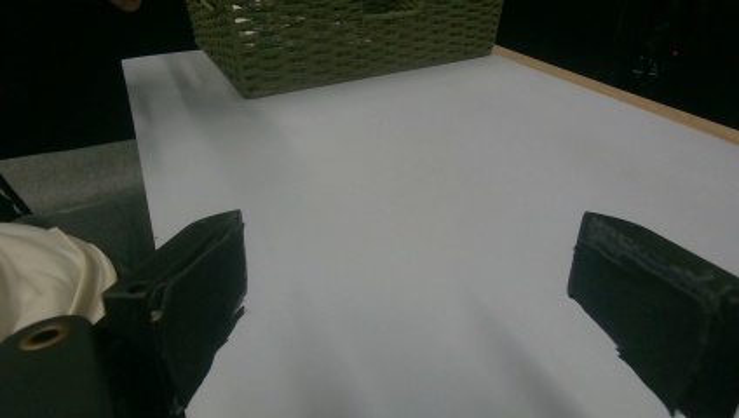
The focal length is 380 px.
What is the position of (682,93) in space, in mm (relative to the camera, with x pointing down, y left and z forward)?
(-426, -1156, 1386)

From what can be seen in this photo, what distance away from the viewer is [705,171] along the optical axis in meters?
0.32

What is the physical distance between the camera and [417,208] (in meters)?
0.28

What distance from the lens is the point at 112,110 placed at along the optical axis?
1.14 metres

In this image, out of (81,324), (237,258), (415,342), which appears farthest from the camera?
(415,342)

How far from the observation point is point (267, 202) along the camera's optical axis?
10.89 inches

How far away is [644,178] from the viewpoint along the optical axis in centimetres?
31.0

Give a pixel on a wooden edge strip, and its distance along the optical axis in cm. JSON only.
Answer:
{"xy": [628, 96], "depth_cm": 43.5}

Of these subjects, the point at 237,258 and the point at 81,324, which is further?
the point at 237,258

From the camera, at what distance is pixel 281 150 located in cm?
33.5

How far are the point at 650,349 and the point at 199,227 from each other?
0.308ft

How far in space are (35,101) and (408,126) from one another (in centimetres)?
120.7

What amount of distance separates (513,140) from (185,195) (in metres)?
0.29

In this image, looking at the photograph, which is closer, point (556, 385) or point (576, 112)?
point (556, 385)

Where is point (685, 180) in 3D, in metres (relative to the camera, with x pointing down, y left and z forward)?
(-0.023, -0.261, 0.309)

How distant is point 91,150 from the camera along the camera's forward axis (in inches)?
47.01

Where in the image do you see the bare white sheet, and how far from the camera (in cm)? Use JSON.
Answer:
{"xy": [419, 190], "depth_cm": 29.2}

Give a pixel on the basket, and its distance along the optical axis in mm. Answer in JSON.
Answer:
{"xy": [349, 33], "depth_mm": 434}

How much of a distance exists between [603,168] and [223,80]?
1.389 ft

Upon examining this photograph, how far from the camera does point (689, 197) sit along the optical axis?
290 mm
